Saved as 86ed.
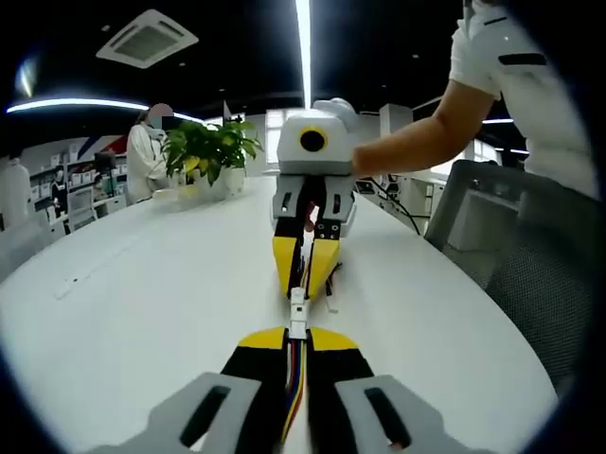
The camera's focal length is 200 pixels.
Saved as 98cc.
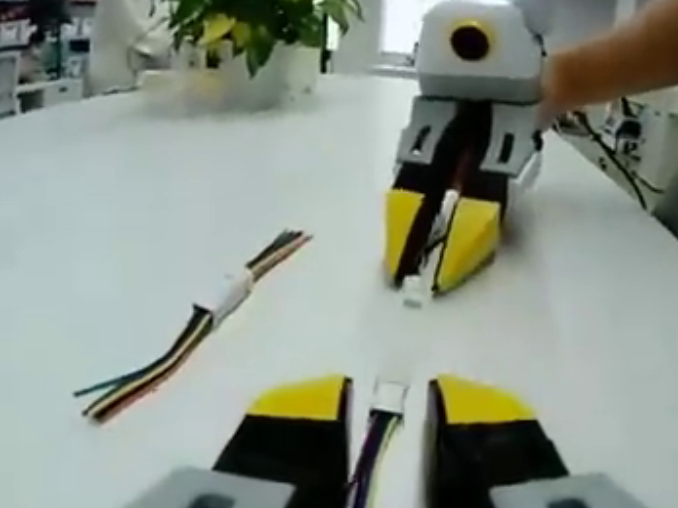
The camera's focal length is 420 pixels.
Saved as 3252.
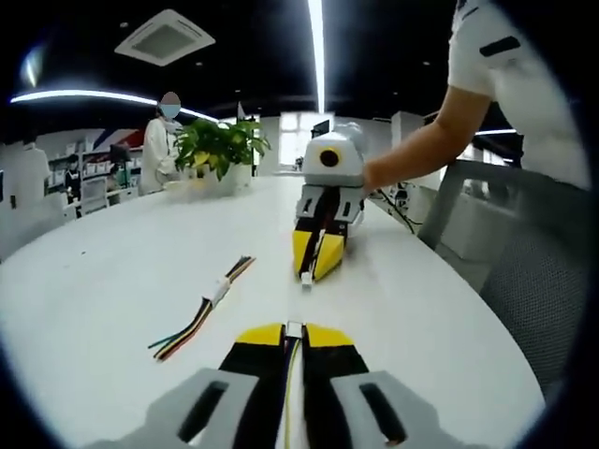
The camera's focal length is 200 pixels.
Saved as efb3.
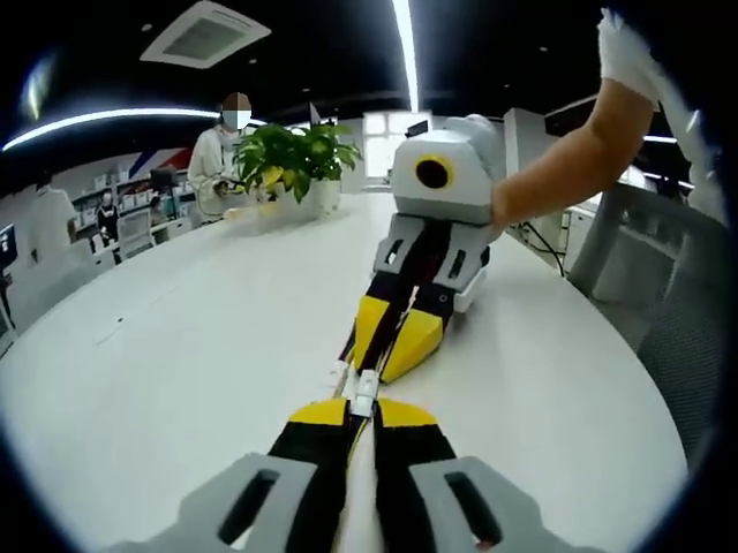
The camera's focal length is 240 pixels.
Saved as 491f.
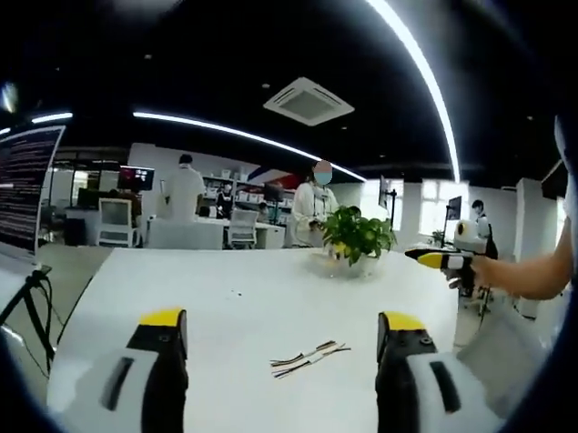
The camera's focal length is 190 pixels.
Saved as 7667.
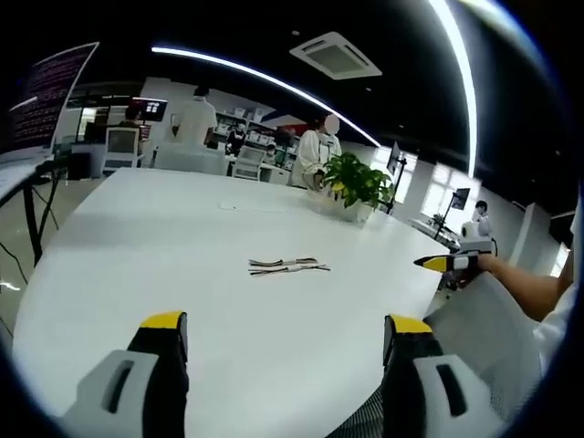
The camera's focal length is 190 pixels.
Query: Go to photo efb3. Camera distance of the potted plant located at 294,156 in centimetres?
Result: Around 55.7 centimeters.
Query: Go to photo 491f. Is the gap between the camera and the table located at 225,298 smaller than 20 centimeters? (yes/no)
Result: No.
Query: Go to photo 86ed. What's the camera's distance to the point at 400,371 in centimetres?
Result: It's 10.0 centimeters away.
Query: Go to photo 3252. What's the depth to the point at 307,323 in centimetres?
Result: That's 13.7 centimeters.
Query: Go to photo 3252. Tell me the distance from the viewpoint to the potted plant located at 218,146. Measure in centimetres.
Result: Close to 60.5 centimeters.
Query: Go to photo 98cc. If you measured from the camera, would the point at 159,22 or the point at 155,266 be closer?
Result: The point at 155,266.
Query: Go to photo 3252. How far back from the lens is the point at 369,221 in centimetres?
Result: Looks like 41.0 centimeters.
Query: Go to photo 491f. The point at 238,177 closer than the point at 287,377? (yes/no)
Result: No.
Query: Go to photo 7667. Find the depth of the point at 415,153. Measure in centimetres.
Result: I'd estimate 477.0 centimeters.
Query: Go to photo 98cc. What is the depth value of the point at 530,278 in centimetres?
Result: Estimated at 20.1 centimeters.
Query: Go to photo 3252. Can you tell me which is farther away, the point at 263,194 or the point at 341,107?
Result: That would be the point at 341,107.
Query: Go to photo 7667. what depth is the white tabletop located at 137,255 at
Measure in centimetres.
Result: 24.6 centimeters from the camera.
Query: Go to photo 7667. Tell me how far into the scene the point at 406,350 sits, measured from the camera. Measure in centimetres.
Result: 6.4 centimeters or so.
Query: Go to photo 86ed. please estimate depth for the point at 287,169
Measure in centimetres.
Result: I'd estimate 21.2 centimeters.
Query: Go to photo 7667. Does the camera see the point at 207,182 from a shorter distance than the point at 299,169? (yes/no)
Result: Yes.
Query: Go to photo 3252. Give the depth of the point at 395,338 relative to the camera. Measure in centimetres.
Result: Roughly 11.5 centimeters from the viewpoint.
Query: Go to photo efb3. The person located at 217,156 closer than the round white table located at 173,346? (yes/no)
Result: No.
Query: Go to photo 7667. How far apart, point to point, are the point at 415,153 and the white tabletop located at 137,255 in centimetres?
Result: That's roughly 658.6 centimeters.
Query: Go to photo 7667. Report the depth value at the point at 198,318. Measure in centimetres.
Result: That's 19.7 centimeters.
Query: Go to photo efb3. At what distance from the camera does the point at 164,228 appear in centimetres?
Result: Its depth is about 209.6 centimeters.
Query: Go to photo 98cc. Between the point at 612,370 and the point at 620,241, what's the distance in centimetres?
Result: My estimate is 14.6 centimeters.
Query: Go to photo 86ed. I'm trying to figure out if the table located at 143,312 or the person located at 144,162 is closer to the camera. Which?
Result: The nearer one is the table.
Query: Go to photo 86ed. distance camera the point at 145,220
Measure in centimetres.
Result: 48.2 centimeters.
